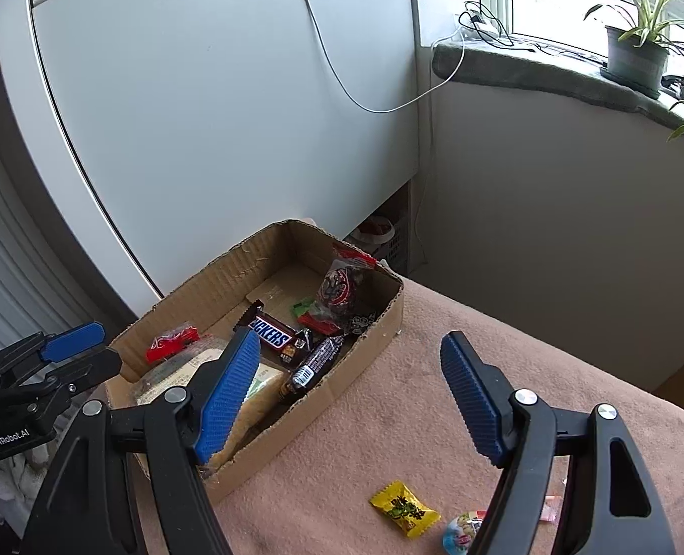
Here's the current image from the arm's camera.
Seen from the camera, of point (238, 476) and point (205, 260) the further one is point (205, 260).
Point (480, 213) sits 67 cm from the camera.
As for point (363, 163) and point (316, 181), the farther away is point (363, 163).
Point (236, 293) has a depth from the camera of 33 cm.
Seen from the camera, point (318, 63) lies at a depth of 36 cm.
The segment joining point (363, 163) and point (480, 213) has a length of 33 cm.
